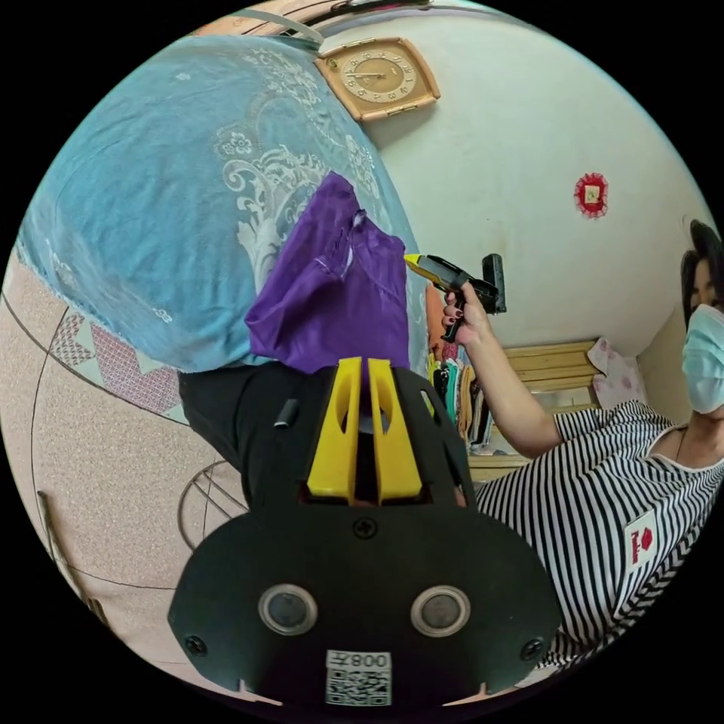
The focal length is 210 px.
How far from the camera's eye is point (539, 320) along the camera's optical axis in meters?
1.43

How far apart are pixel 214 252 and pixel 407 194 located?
1.11 metres

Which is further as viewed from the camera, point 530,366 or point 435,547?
point 530,366

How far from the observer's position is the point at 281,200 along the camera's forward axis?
23.2cm

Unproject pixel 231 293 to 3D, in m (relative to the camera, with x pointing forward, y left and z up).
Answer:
(0.180, 0.134, 0.074)

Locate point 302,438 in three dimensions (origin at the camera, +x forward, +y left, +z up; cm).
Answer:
(7.6, 2.4, -2.7)

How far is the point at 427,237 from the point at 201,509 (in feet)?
5.57

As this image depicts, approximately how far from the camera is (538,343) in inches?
66.65

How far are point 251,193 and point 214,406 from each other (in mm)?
297

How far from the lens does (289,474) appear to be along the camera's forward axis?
0.06 m

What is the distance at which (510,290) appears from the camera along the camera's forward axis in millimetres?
1268

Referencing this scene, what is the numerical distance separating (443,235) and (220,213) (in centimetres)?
123.2

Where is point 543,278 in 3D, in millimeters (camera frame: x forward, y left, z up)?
(1080, -1234, 617)

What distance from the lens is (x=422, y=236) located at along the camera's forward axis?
42.35 inches

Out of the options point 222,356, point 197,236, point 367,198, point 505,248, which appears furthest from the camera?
point 505,248

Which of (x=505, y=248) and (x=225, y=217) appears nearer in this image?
(x=225, y=217)

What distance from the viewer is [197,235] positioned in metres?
0.13

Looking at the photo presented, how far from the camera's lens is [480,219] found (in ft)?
2.92

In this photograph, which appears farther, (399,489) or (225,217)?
(225,217)

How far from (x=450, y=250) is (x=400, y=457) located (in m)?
1.39

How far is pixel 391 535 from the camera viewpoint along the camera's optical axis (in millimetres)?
45

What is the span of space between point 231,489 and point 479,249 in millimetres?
1753

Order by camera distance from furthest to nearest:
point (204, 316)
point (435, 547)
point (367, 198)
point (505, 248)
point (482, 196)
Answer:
point (505, 248)
point (482, 196)
point (367, 198)
point (204, 316)
point (435, 547)
